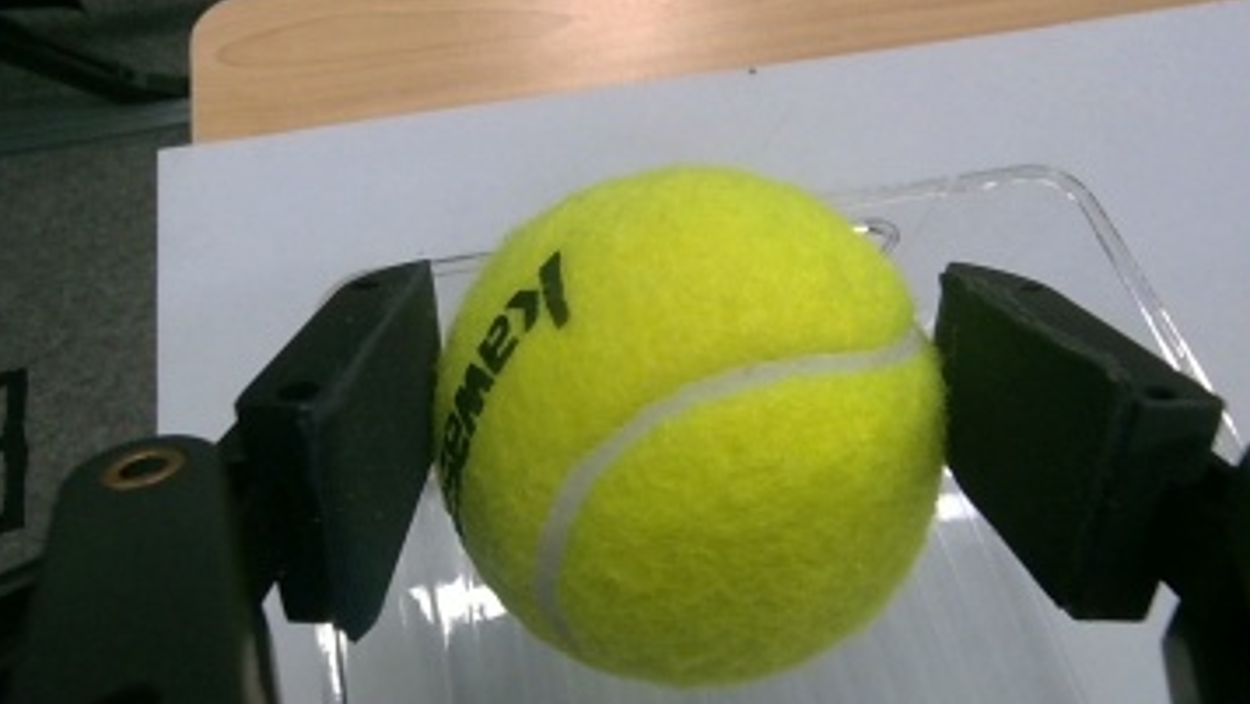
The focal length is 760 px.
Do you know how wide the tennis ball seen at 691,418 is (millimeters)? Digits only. 54
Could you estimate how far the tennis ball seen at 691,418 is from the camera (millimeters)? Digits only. 66
